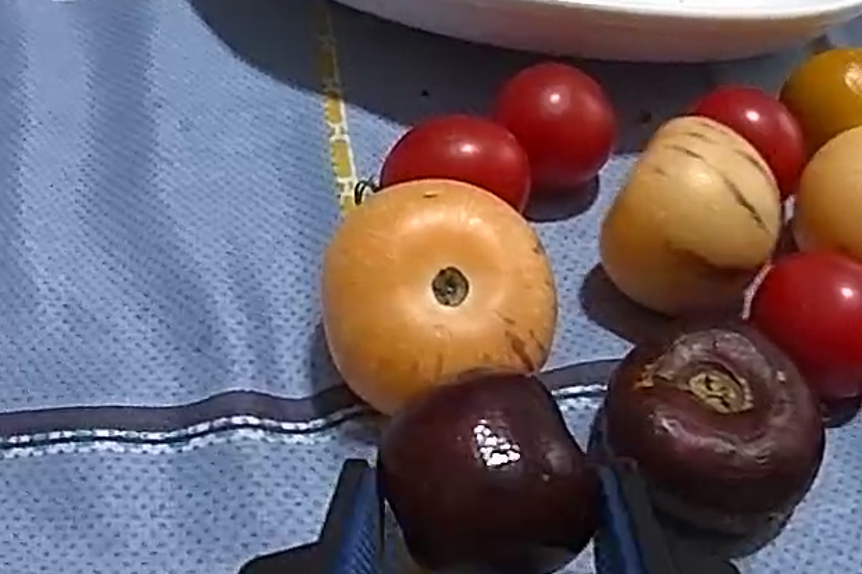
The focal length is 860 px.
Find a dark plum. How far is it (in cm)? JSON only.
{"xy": [485, 473], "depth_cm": 11.2}
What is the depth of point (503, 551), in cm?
11.2
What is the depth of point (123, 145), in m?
0.199
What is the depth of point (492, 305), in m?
0.145
